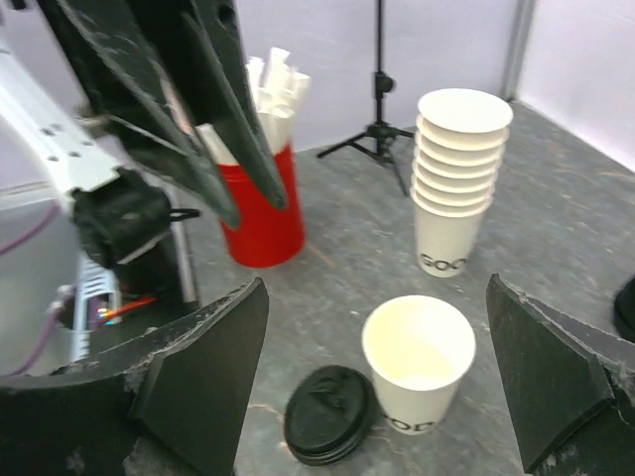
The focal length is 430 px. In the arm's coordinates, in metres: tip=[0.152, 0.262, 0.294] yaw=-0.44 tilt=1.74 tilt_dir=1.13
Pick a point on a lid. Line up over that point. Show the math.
Lid: pixel (331, 407)
Where the gripper would land: below the picture
Offset right in the picture ≈ -0.043 m
Offset up in the picture ≈ 0.093 m
Picture right, in the arm's axes = (cos(yaw), sin(yaw)) = (cos(-0.44), sin(-0.44)) = (0.905, -0.426)
Picture up, in the arm's axes = (-sin(yaw), cos(yaw)) = (0.426, 0.905)
Move = offset right × picture right + offset up × picture up = -0.043 × (0.905, -0.426) + 0.093 × (0.426, 0.905) = (0.001, 0.102) m
Target = tip + move = (0.152, 0.262) + (0.001, 0.102) = (0.153, 0.364) m
Length of the move = √(0.001² + 0.102²) = 0.102 m
Lined up already (within 0.02 m)? 0.102 ≥ 0.02, so no
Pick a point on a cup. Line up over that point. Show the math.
Cup: pixel (419, 341)
Where the gripper would land: below the picture
Offset right in the picture ≈ 0.038 m
Offset up in the picture ≈ 0.132 m
Picture right, in the arm's axes = (cos(yaw), sin(yaw)) = (cos(-0.44), sin(-0.44)) = (0.905, -0.426)
Picture up, in the arm's axes = (-sin(yaw), cos(yaw)) = (0.426, 0.905)
Move = offset right × picture right + offset up × picture up = 0.038 × (0.905, -0.426) + 0.132 × (0.426, 0.905) = (0.091, 0.103) m
Target = tip + move = (0.152, 0.262) + (0.091, 0.103) = (0.243, 0.365) m
Length of the move = √(0.091² + 0.103²) = 0.137 m
Lined up already (within 0.02 m)? 0.137 ≥ 0.02, so no
